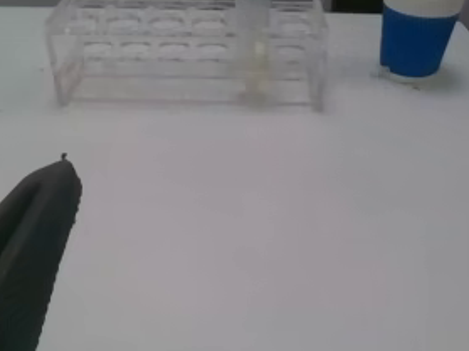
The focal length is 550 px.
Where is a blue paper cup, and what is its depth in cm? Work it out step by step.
Location: (422, 9)
Endpoints: (382, 22), (452, 27)
Size in the image = √((452 - 382)² + (27 - 22)²) = 70 px
Real size ≈ 6.4 cm
Depth = focal length × real size / size in the image = 550 × 6.4 / 70 = 50.3 cm
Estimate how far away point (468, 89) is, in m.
0.528
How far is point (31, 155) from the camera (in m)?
0.430
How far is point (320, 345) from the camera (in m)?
0.296
